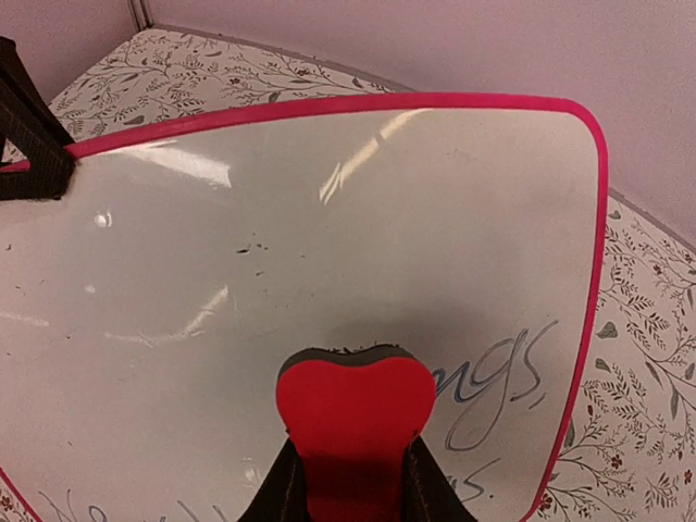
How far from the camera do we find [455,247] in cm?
13.2

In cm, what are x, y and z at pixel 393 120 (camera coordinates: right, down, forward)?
(1.4, -4.6, 11.5)

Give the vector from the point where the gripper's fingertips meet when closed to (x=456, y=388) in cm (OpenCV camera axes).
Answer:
(4.5, 0.4, 5.8)

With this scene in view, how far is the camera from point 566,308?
0.15 m

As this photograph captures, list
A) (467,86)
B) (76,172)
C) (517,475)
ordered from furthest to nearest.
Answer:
(467,86) → (517,475) → (76,172)

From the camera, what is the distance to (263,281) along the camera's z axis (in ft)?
0.41

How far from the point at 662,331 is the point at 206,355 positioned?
46.0 centimetres

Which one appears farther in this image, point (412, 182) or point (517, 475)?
point (517, 475)

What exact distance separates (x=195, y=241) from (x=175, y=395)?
6.5cm

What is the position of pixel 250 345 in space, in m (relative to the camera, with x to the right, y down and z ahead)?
(-0.036, 0.031, 0.130)

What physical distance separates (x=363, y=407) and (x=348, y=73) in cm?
48.2

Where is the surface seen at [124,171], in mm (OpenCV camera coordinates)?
(-74, -29, 105)

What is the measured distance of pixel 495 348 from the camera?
14.8 cm

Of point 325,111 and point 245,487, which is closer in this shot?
point 325,111

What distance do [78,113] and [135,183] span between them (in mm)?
481

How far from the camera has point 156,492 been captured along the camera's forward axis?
145 mm

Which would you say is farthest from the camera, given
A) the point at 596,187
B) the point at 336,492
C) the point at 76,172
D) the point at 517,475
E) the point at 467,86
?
the point at 467,86

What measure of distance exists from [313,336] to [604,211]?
0.14 metres

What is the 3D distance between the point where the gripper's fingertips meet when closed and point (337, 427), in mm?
20

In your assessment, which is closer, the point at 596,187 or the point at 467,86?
the point at 596,187

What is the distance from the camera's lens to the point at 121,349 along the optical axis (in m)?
0.12

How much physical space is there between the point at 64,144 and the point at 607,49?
47.1 cm

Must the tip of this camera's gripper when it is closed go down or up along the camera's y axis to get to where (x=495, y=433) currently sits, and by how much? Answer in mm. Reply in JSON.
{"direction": "down", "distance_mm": 36}

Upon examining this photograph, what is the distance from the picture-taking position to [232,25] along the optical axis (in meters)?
0.51

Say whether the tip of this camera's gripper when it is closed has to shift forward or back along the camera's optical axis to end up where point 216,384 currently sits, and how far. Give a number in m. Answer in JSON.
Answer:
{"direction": "forward", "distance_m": 0.039}

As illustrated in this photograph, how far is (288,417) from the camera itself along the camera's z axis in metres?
0.08

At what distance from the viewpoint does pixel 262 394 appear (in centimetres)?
13.7
